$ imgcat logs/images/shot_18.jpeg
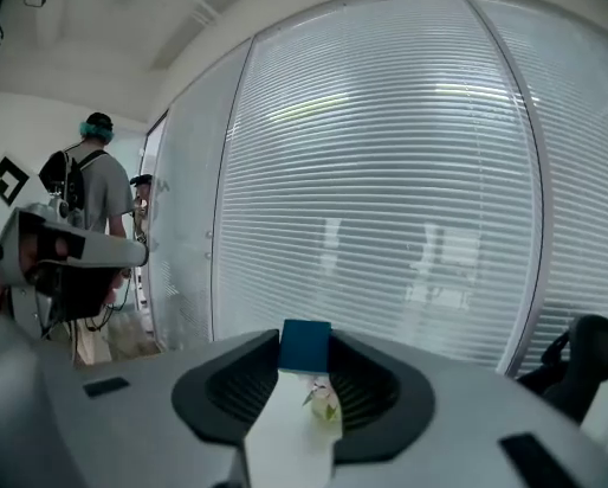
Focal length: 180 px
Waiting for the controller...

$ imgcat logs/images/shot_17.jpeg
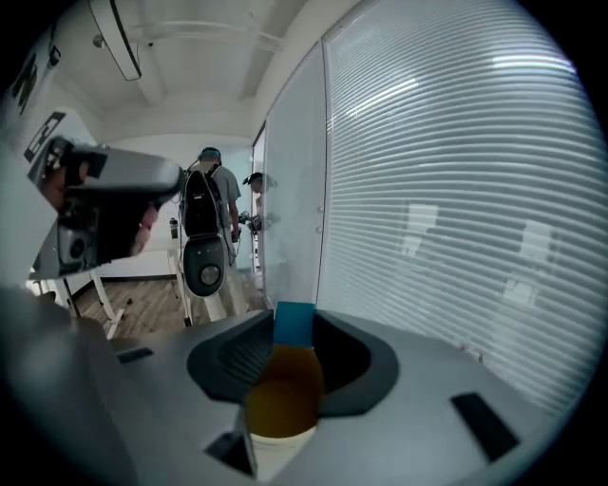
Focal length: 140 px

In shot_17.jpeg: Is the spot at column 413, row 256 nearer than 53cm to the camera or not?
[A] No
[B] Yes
B
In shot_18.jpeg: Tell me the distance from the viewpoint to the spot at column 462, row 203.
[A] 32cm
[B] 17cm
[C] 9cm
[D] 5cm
A
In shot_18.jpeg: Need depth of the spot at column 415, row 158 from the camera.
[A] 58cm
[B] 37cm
B
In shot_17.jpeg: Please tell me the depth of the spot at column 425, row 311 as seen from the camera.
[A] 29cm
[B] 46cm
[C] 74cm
A
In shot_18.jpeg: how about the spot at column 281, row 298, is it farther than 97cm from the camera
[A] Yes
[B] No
B
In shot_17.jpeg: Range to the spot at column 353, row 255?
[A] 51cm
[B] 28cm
A
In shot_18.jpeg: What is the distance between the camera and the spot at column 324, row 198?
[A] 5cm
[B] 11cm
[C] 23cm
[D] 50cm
D
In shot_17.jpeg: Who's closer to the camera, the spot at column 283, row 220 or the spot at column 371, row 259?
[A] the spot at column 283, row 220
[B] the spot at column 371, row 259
B
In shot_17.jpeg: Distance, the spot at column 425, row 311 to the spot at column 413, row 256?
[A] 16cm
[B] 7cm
A
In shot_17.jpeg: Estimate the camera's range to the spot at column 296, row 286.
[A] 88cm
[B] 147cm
A
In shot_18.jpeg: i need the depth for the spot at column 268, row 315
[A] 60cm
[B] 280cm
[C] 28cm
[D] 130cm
A
